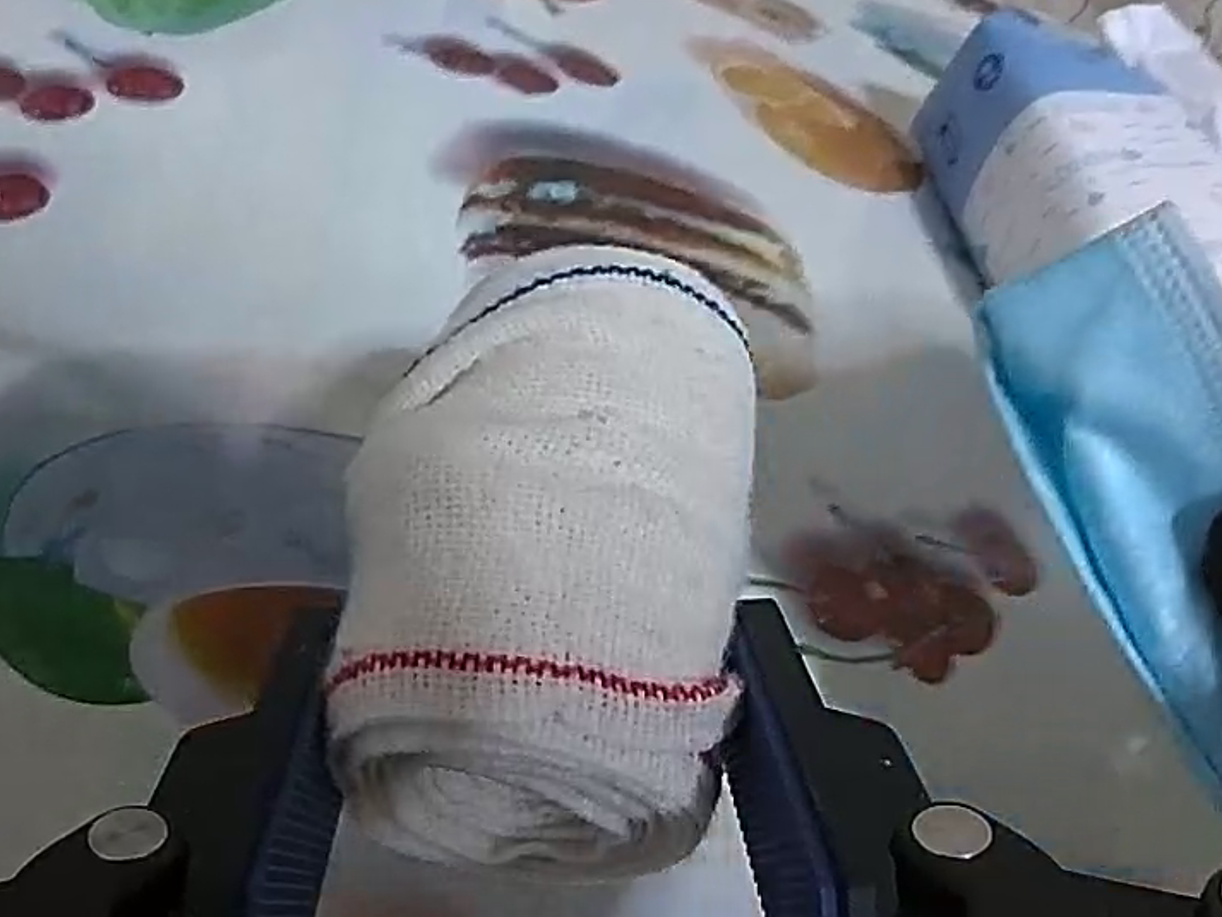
Relative to the blue face mask, is steering to the right a move toward or away from it? Answer: Toward
From which side should air be blown at the blue face mask to move it toward the photo's middle, right or left? Answer: Right
